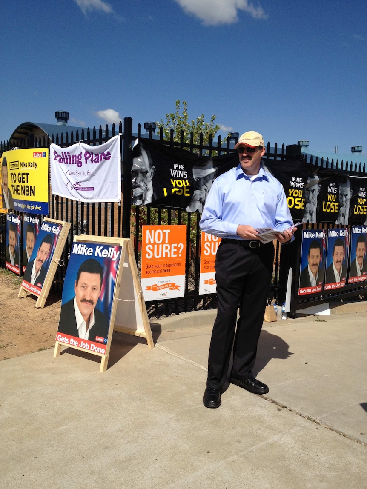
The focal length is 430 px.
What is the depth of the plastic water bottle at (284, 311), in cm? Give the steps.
Opposite edges: (284, 303), (283, 320)
True size ≈ 25.9 cm
Size in the image = √((284 - 283)² + (320 - 303)²) = 17 px
Distance from the camera = focal length × true size / size in the image = 430 × 25.9 / 17 = 655.1 cm
